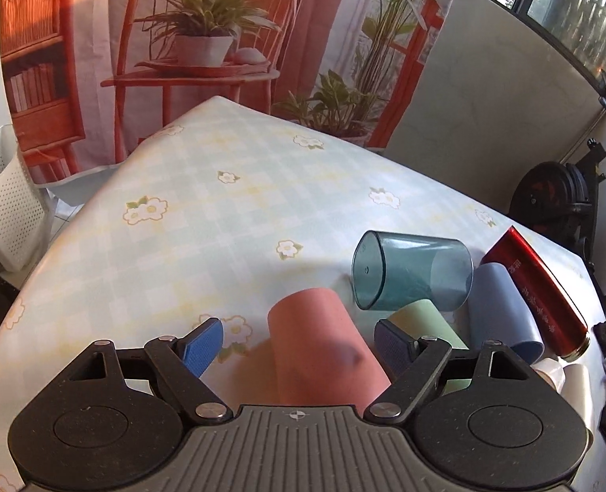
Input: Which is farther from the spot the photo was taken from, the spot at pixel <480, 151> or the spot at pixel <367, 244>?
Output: spot at pixel <480, 151>
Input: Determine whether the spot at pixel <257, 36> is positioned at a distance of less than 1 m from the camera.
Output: Yes.
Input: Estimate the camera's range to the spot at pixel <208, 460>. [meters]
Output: 0.043
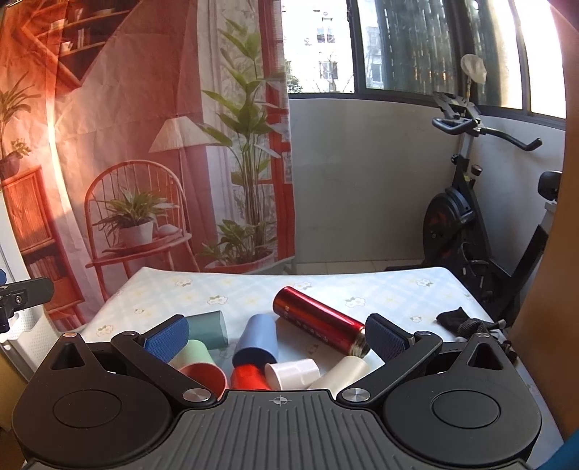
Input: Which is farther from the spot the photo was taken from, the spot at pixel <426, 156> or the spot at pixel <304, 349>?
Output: spot at pixel <426, 156>
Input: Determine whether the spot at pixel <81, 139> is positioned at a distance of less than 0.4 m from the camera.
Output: No.
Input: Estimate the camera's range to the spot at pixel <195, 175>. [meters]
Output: 0.934
